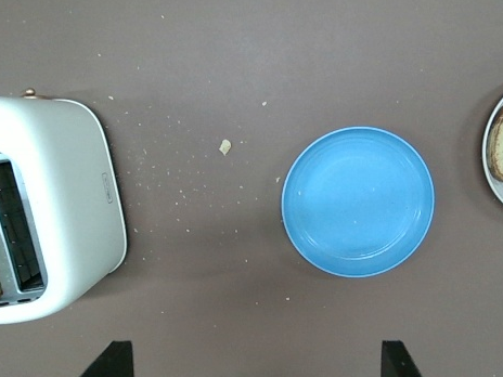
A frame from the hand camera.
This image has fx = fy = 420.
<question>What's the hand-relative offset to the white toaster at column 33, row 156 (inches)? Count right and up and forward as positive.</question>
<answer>-8.9, 2.9, 9.2</answer>
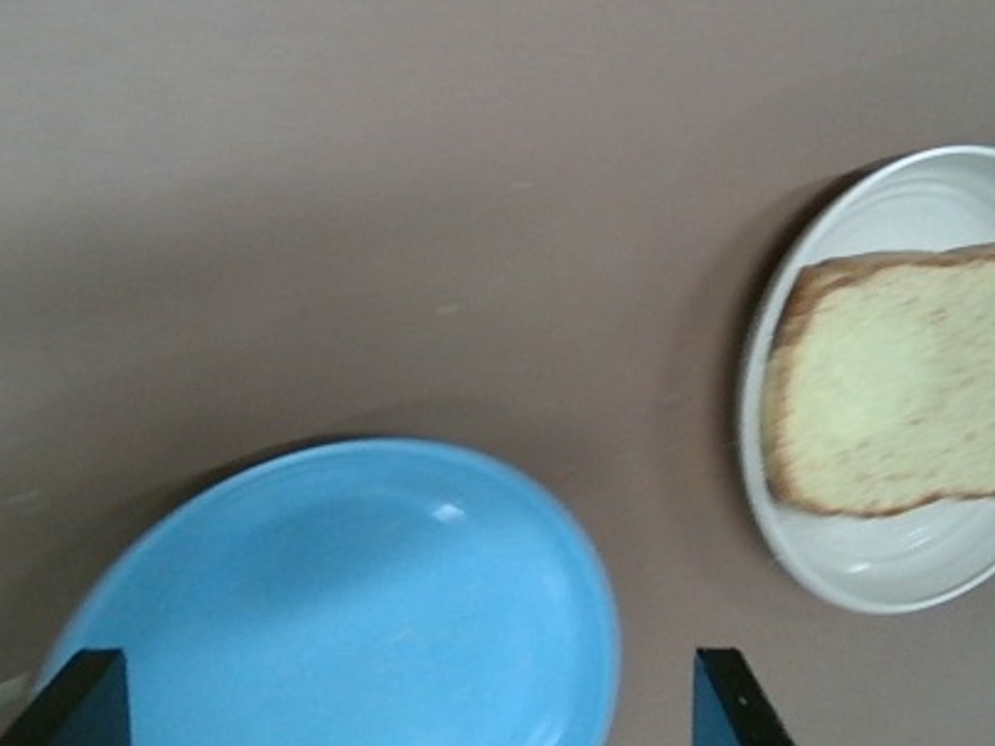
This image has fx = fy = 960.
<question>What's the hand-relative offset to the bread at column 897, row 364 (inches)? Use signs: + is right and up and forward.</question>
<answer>7.3, 0.7, 9.2</answer>
